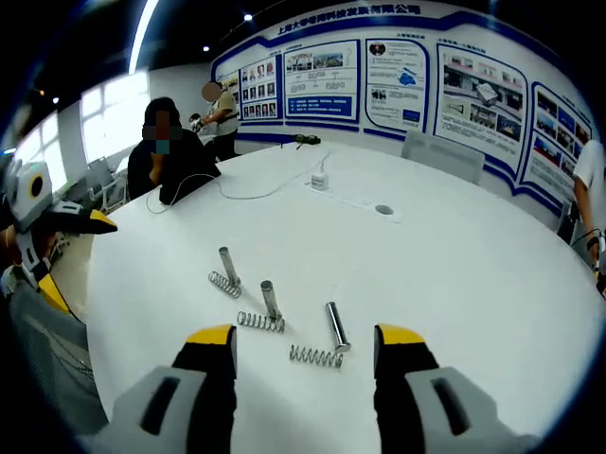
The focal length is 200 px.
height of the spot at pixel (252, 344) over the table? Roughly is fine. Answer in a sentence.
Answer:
Its height is 0.00 m.
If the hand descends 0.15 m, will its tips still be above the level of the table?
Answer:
Nope.
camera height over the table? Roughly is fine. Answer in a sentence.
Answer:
The camera is at 0.20 m.
